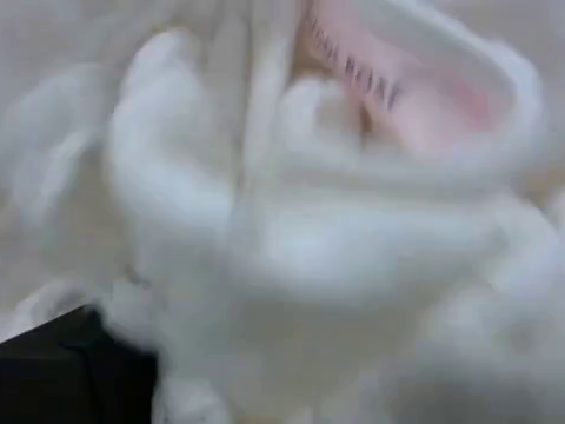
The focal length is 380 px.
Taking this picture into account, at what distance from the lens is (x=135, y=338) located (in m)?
0.072

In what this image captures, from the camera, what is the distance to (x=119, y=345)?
0.067 meters

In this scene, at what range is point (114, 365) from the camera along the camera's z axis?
66 mm

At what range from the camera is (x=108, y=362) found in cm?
6.4

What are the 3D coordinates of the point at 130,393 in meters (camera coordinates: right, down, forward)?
(-0.029, 0.034, 0.071)

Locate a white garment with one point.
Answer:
(354, 236)

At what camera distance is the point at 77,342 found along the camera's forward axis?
0.200 feet

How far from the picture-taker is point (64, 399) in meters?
0.054

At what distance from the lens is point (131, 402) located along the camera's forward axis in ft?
0.235

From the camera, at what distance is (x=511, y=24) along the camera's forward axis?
20.5 centimetres

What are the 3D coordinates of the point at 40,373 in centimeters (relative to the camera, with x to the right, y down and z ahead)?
(-3.1, 2.0, 4.8)
